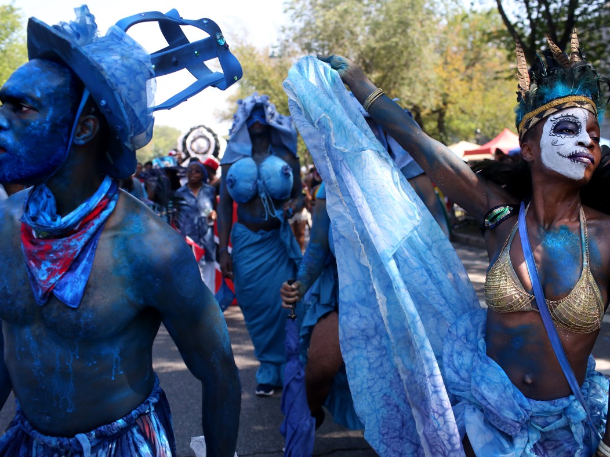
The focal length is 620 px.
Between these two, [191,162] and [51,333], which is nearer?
[51,333]

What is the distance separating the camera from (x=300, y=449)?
3.16m

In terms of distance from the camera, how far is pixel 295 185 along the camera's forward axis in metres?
5.49

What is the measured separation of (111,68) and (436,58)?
91.5 feet

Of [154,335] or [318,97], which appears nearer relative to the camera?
[154,335]

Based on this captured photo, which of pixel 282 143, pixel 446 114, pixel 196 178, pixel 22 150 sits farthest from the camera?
pixel 446 114

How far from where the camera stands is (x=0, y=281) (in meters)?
1.62

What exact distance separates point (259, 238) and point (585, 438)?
3149mm

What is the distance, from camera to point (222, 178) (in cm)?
529

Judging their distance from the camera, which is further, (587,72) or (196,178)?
(196,178)

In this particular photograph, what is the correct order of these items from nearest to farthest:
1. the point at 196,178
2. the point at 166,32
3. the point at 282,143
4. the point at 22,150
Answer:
the point at 22,150, the point at 166,32, the point at 282,143, the point at 196,178

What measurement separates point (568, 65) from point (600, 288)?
0.81 meters

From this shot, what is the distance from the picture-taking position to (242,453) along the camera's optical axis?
152 inches

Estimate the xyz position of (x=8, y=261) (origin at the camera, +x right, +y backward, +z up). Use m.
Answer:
(-0.78, -1.64, -0.09)

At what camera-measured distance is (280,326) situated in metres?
4.88

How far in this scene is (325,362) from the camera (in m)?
3.18

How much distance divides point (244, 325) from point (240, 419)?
260 centimetres

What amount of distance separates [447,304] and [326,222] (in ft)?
3.09

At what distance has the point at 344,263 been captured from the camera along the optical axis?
2.67 meters

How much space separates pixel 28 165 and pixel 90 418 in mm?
670

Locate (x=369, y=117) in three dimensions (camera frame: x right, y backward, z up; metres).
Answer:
(0.33, -3.17, 0.57)

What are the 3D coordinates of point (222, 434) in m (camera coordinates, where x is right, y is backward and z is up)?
(-0.23, -1.74, -0.58)

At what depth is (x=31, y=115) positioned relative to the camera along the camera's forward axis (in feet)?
5.05
